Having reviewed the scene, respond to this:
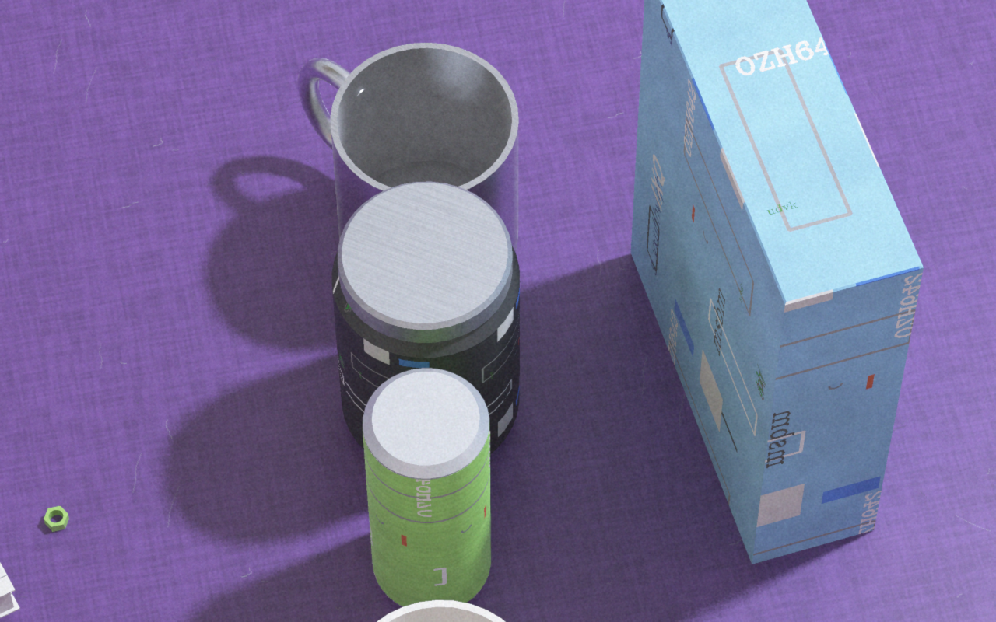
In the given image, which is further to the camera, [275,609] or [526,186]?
[526,186]

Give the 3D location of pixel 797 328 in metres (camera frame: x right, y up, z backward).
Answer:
(0.120, -0.007, -1.415)

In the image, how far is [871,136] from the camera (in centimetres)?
170.9

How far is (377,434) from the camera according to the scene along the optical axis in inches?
57.91

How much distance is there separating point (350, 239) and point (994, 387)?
32.1 cm

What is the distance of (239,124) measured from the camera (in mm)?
1713

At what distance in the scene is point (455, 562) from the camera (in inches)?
60.44

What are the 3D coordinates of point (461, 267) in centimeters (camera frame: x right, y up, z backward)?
(-1.6, 1.9, -151.6)

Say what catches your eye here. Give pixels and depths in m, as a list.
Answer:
- can (428, 487): 1.471 m
- nut (56, 512): 1.601 m

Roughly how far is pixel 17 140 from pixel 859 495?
449 millimetres

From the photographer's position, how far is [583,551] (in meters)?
1.593

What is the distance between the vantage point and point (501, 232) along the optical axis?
152.6cm

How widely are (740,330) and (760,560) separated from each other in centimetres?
14.6

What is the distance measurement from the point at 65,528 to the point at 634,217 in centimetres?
29.8

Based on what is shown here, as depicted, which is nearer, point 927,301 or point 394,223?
point 394,223

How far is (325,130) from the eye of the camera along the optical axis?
1674 millimetres

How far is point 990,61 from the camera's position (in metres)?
1.732
